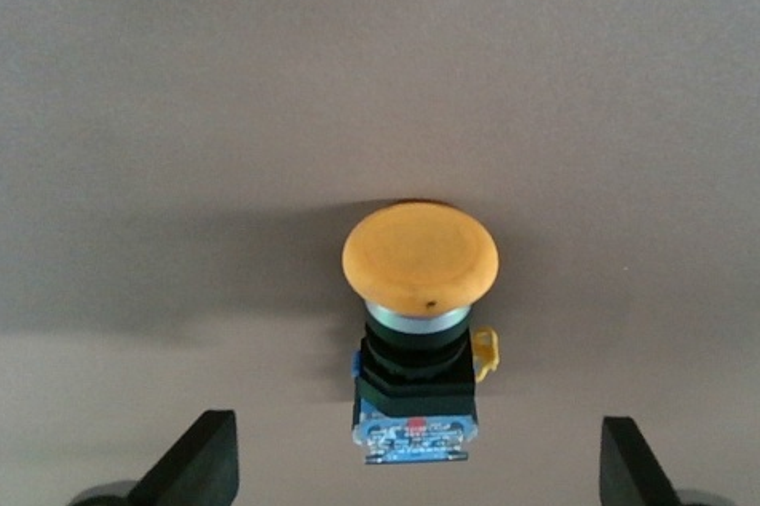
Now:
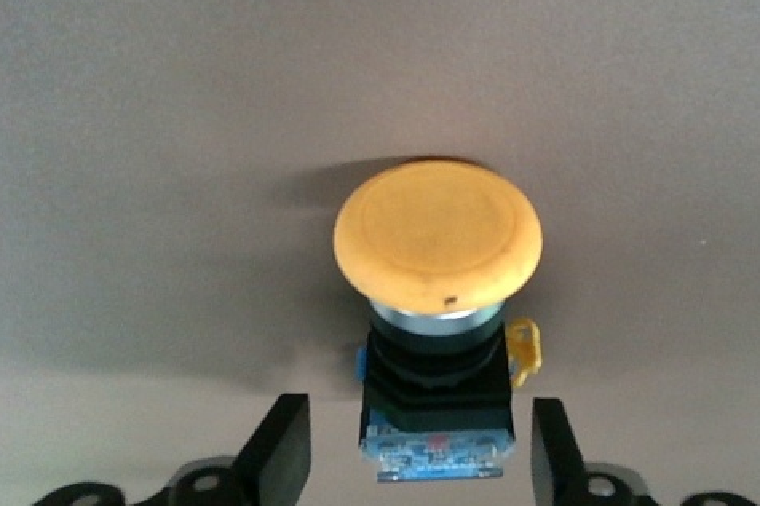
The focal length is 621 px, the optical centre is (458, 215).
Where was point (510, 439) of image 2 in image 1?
[474, 425]
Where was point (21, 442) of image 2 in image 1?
[52, 440]
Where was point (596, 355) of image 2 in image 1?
[545, 362]
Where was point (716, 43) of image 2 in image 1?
[625, 121]
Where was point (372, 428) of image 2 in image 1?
[363, 415]
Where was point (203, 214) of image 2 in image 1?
[235, 242]
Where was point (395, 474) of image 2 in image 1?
[380, 457]
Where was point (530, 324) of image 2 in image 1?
[491, 331]
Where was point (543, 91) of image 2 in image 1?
[500, 153]
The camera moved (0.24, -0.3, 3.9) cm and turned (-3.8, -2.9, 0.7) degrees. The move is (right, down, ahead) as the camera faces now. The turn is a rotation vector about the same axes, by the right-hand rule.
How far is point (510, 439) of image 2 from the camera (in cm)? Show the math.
Same point in image 1: (474, 425)
Lens distortion: small
With the camera's turn undone = (474, 425) rotated by (3.8, 2.9, -0.7) degrees = (507, 380)
Parallax in y = 380 - 439 = -59 px
Pixels from centre = 380 - 215 = 165 px
Depth = (focal length × move down - pixels from centre × move ahead) / parallax = (621 × (-0.3) - 165 × 3.9) / (-59) = (-186.3 - 643.5) / (-59) = -829.8 / (-59) = 14.1 cm
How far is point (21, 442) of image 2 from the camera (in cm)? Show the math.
Same point in image 1: (52, 440)
Lens distortion: small
With the camera's turn undone = (52, 440) rotated by (3.8, 2.9, -0.7) degrees = (106, 393)
Parallax in x = 106 - 21 = 85 px
Pixels from centre = 106 - 458 = -352 px
Depth = (focal length × move right - pixels from centre × move ahead) / parallax = (621 × 0.24 - (-352) × 3.9) / 85 = (149.04 - (-1372.8)) / 85 = 1521.84 / 85 = 17.9 cm
